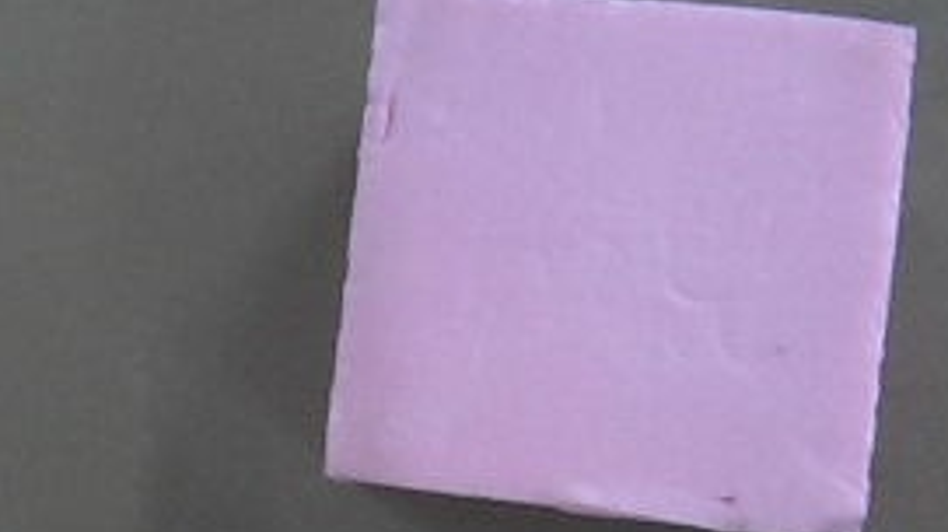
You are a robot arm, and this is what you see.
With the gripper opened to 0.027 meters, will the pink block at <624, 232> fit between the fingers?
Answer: no
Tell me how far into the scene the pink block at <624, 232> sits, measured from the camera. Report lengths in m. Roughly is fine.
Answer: 0.19 meters
